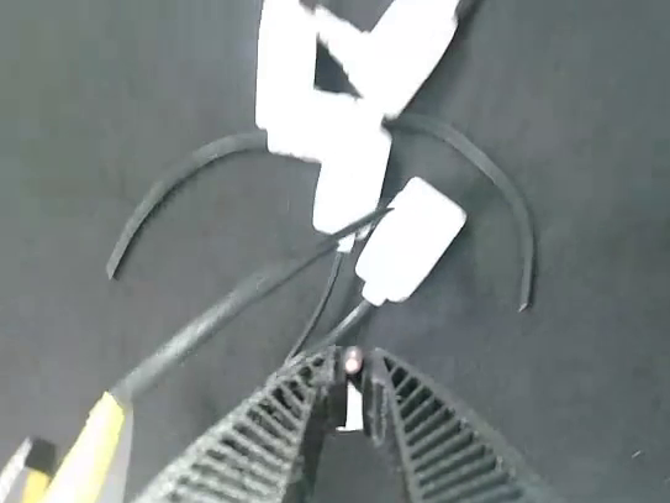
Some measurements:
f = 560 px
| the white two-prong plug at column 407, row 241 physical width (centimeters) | 3 |
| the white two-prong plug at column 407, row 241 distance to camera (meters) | 0.25 |
